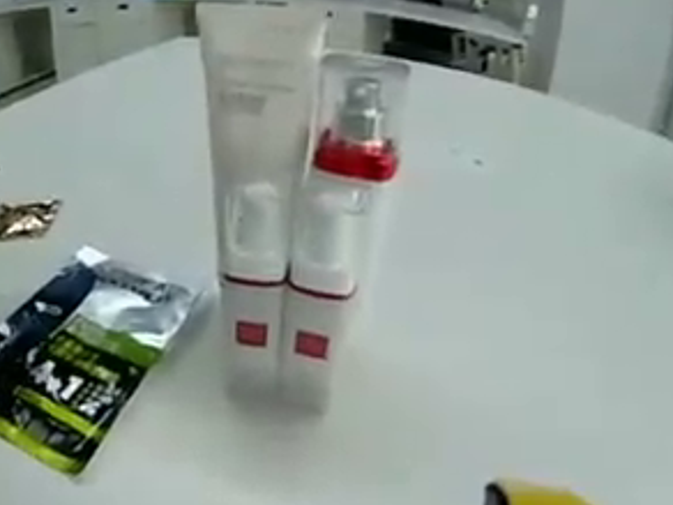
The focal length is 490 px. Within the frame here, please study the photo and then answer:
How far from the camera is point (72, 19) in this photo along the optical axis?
240.6 cm

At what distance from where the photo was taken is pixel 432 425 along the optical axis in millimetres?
246

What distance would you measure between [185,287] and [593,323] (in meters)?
0.306

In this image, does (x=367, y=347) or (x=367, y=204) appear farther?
(x=367, y=347)

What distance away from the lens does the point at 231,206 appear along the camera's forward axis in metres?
0.198

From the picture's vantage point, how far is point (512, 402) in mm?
265

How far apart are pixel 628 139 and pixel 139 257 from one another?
934 millimetres

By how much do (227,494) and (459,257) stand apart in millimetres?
263

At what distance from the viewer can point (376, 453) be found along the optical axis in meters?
0.227

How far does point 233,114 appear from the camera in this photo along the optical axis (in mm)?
216

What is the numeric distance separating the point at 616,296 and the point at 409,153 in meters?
0.286

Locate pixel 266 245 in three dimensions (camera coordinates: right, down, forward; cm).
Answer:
(-2.9, -0.3, 19.6)

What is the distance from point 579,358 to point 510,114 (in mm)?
595

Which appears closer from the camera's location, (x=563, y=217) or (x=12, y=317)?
(x=12, y=317)

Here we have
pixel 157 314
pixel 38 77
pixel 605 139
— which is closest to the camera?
pixel 157 314

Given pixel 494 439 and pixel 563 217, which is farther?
pixel 563 217

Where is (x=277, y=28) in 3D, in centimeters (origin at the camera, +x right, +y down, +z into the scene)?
(-2.2, -9.8, 19.6)

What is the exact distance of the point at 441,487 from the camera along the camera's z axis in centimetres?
21.4

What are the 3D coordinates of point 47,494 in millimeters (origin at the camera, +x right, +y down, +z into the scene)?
(-128, 113, 173)

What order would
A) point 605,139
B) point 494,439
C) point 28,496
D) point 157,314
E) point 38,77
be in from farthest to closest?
1. point 38,77
2. point 605,139
3. point 157,314
4. point 494,439
5. point 28,496

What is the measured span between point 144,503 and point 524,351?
246mm

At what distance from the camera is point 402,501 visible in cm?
20.5

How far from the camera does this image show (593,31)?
2106 mm
